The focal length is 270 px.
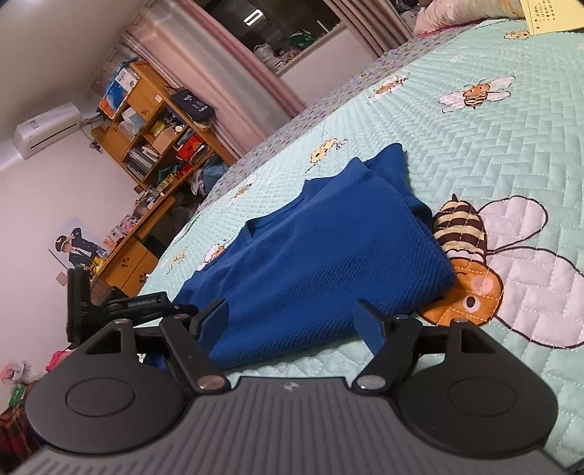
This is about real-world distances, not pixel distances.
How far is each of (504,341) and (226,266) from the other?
352 mm

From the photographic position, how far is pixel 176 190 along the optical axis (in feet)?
7.72

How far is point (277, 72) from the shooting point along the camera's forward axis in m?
2.23

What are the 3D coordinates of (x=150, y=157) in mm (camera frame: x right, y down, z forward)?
(-1412, -809, 2368)

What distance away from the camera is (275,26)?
2.30 meters

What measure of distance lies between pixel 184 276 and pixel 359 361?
0.58m

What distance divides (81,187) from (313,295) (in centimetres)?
267.7

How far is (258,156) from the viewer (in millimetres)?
1365

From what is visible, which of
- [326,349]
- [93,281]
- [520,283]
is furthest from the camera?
[93,281]

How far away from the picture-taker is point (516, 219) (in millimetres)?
142

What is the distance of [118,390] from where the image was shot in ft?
0.15

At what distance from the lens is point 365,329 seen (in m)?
0.10

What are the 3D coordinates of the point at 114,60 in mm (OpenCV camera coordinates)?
(-1963, -1961, 2042)

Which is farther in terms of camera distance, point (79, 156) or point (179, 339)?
point (79, 156)

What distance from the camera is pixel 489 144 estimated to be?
0.21 metres

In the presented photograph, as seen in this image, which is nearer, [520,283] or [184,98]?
[520,283]

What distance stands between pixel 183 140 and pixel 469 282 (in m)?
2.59

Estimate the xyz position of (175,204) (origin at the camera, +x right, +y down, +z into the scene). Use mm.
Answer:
(-997, -292, 2154)

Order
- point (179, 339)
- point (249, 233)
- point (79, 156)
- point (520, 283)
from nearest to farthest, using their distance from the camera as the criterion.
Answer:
point (179, 339), point (520, 283), point (249, 233), point (79, 156)

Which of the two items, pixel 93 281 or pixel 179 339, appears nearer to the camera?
pixel 179 339

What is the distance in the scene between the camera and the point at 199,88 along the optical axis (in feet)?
7.32

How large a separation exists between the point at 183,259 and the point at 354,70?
224.8 centimetres

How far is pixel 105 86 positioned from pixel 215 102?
149.3cm
